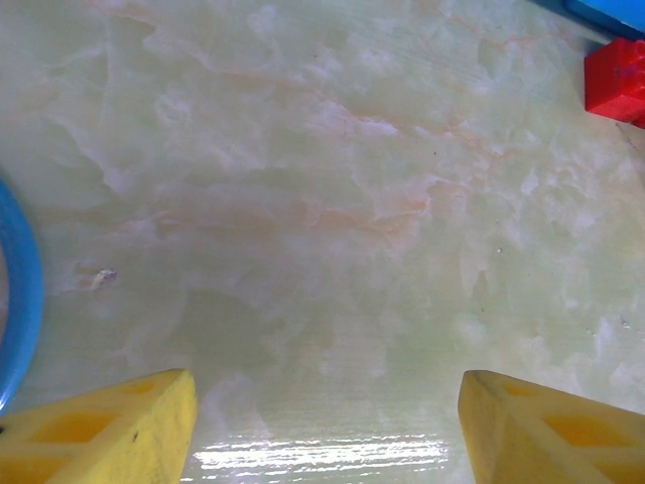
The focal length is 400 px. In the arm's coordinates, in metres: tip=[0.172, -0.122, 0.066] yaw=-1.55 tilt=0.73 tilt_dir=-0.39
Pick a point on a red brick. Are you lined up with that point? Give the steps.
Red brick: at (617, 79)
Going straight down, the gripper lands at: (277, 342)
Error right in the picture ≈ 0.165 m
Error up in the picture ≈ 0.127 m
Picture right, in the arm's axes = (cos(yaw), sin(yaw)) = (cos(-1.55), sin(-1.55)) = (0.021, -1.000)
Picture up, in the arm's axes = (-sin(yaw), cos(yaw)) = (1.000, 0.021)
Move = error right * picture right + error up * picture up = 0.165 * (0.021, -1.000) + 0.127 * (1.000, 0.021) = (0.130, -0.162) m
Goal = tip + move = (0.172, -0.122) + (0.130, -0.162) = (0.302, -0.284) m
Length of the move = sqrt(0.130^2 + (-0.162)^2) = 0.208 m
Lined up (within 0.02 m)? 0.208 >= 0.02, so no
